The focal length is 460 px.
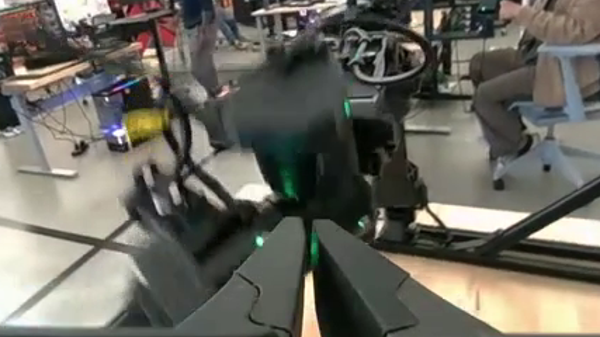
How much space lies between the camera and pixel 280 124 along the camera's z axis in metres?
0.224

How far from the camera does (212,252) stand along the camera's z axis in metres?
0.253

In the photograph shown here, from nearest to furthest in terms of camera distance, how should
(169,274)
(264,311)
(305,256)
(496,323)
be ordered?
(264,311) < (305,256) < (169,274) < (496,323)

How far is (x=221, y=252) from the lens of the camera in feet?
0.831

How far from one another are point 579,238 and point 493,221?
0.134 m

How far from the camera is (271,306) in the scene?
6.5 centimetres

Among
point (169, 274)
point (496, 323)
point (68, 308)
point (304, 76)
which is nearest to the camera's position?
point (169, 274)

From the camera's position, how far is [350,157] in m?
0.255

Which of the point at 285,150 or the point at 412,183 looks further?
the point at 412,183

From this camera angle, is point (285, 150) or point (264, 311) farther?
point (285, 150)

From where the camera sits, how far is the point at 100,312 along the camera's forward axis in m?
2.111

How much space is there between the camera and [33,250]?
104.92 inches

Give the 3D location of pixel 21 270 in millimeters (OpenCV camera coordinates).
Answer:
(-1599, 586, 2493)

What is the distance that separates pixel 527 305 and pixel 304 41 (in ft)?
1.969

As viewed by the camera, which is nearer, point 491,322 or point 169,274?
point 169,274

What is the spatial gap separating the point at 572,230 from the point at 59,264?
2.531m

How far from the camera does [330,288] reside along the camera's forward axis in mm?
84

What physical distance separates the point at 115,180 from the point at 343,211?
11.428 ft

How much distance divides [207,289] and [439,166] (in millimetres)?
2771

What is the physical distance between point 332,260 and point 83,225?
3152 millimetres

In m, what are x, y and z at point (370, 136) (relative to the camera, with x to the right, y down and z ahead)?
(0.045, -0.021, 0.301)

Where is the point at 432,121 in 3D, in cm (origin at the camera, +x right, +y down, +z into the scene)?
(98.1, -35.5, 348.5)

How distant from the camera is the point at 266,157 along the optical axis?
0.241m
